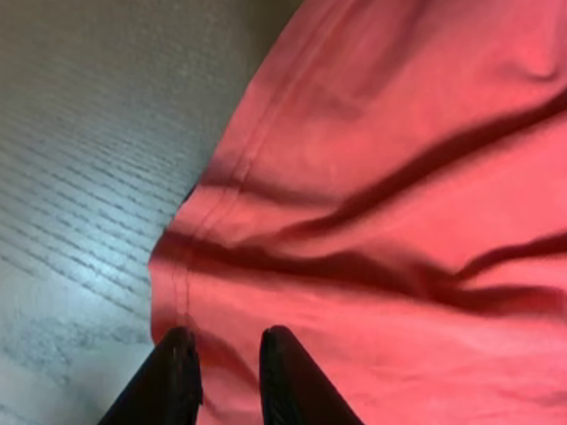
left or right to line up w/ the garment at pixel column 453, row 210? Tell me briefly.

Looks like right.

What is the forward (approach-axis) distance from the jaw tips to the garment at pixel column 453, row 210? A rough figure will do. Tell me briefly.

That'd be 0.14 meters.

